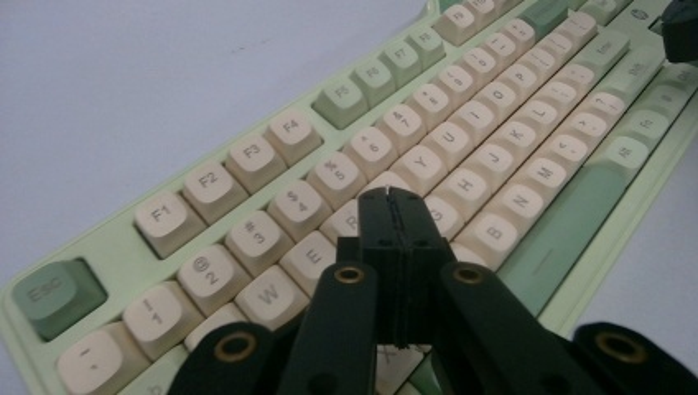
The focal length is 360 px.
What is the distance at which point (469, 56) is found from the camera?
0.174m

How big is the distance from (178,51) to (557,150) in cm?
22.6

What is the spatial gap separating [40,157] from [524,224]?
9.13 inches

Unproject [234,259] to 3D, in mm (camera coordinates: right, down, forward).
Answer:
(-39, 21, 122)

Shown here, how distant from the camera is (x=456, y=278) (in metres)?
0.069

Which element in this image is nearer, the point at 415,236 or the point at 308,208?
the point at 415,236

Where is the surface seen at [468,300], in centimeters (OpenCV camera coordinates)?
(2.1, 1.8, 6.3)

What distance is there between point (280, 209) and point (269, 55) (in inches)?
5.62

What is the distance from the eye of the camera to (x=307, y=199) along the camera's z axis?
12.9cm

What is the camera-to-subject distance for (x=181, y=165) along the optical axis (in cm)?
18.1

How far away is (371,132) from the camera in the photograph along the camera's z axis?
0.478 ft

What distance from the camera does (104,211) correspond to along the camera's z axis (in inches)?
6.54

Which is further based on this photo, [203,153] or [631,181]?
[203,153]

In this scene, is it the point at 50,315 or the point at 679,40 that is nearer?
the point at 50,315

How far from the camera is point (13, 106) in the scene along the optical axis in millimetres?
202

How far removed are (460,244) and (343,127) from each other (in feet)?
0.229

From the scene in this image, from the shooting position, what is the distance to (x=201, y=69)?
0.220 m
